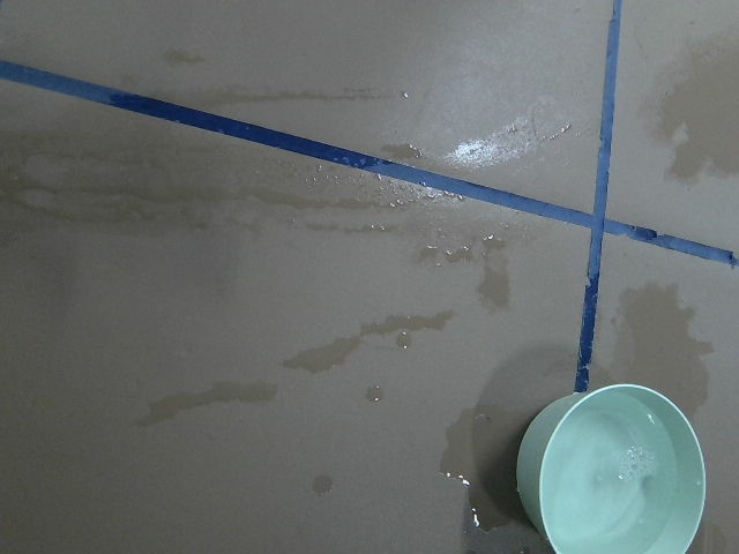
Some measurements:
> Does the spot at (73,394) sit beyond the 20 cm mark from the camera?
Yes.
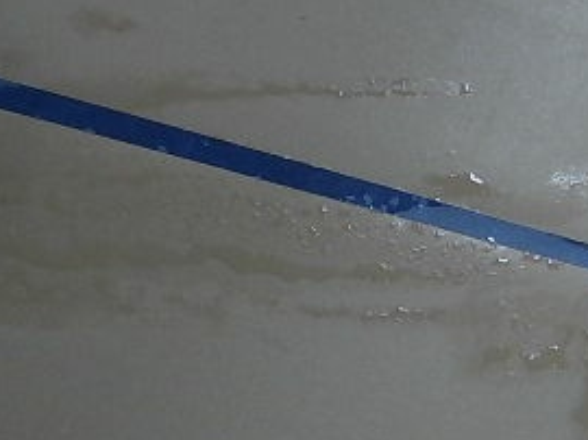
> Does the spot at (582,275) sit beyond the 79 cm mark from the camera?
No.
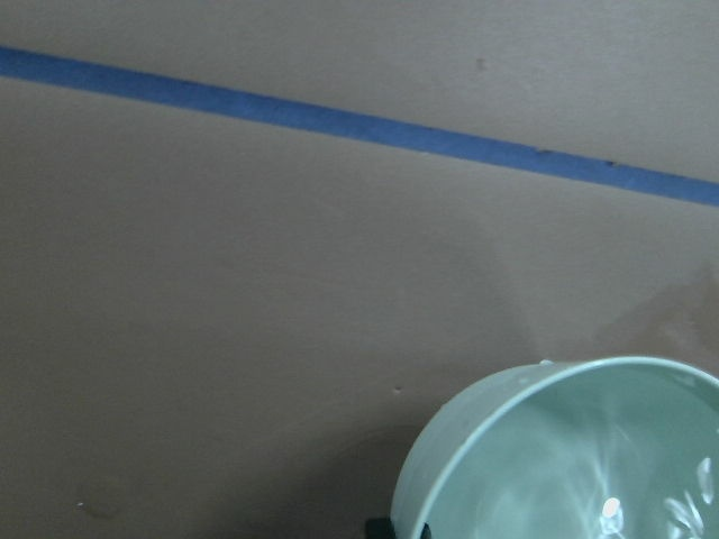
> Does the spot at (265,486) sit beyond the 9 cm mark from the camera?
Yes.
